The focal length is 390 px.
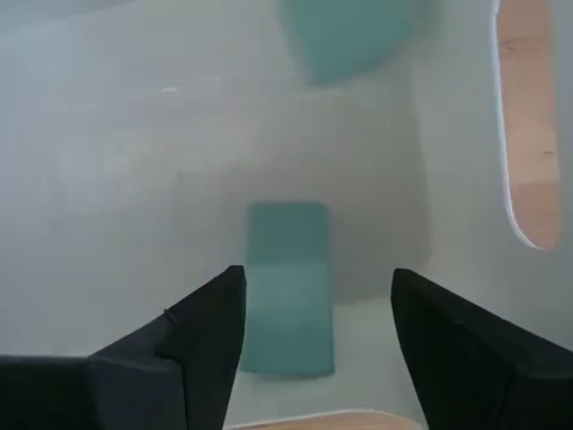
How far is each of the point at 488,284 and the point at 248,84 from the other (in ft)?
0.392

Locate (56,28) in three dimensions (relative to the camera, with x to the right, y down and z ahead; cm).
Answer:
(-7.9, -6.4, 13.1)

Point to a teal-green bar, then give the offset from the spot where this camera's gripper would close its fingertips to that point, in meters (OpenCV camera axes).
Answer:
[288, 287], offset (-0.008, 0.008, 0.042)

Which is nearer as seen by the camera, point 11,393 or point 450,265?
point 11,393

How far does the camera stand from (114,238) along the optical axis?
14.8 cm

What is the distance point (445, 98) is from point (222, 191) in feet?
0.294

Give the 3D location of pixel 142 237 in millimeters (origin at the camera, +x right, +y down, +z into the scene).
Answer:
(-56, 9, 148)

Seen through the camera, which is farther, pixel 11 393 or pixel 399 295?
pixel 399 295

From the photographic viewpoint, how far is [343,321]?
0.155m

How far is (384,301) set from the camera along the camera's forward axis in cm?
15.4

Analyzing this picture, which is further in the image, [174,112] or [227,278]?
[174,112]

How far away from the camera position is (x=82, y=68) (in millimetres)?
136

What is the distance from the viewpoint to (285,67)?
138mm

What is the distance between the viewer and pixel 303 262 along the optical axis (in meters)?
0.150

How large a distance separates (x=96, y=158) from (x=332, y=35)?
0.318ft

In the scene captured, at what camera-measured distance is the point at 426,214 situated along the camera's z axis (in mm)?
148

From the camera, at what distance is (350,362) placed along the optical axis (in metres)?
0.160

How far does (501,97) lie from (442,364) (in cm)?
11.1
